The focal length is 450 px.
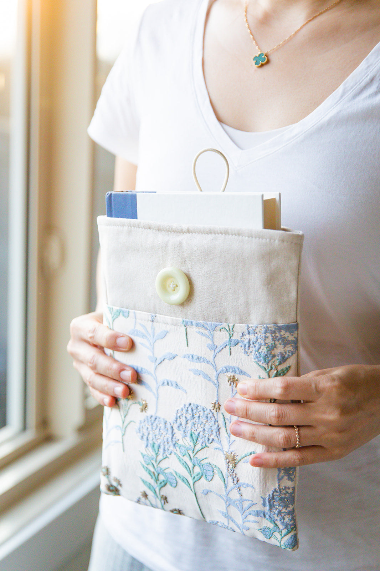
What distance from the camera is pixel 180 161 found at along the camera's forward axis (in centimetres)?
61

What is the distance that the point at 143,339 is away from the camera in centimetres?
54

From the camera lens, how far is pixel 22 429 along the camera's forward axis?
114 centimetres

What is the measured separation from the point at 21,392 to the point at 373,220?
94 centimetres

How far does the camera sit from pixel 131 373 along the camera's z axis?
547 millimetres

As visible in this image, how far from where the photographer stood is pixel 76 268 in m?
1.14

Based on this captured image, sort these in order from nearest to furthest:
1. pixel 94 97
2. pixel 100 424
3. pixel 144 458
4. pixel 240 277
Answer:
1. pixel 240 277
2. pixel 144 458
3. pixel 94 97
4. pixel 100 424

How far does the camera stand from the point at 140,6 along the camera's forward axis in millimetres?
1313

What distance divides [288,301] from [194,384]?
143mm

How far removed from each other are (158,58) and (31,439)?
92 cm

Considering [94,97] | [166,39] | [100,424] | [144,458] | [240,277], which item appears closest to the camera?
[240,277]

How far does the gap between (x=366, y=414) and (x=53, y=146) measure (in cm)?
92

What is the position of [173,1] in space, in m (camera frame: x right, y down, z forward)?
(-0.03, -0.45, 0.72)

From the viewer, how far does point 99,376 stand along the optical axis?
0.59 metres

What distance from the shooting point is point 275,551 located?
593 mm

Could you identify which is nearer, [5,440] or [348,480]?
[348,480]

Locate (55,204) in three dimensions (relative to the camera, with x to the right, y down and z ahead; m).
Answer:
(-0.33, -0.20, 1.11)

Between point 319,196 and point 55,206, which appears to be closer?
point 319,196

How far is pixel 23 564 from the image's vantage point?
0.90 metres

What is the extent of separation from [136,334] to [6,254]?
0.65 metres

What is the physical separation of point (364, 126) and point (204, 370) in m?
0.34

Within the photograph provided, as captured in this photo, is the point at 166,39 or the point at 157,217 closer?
the point at 157,217

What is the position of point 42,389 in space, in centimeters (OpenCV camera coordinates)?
(-38, 27, 118)
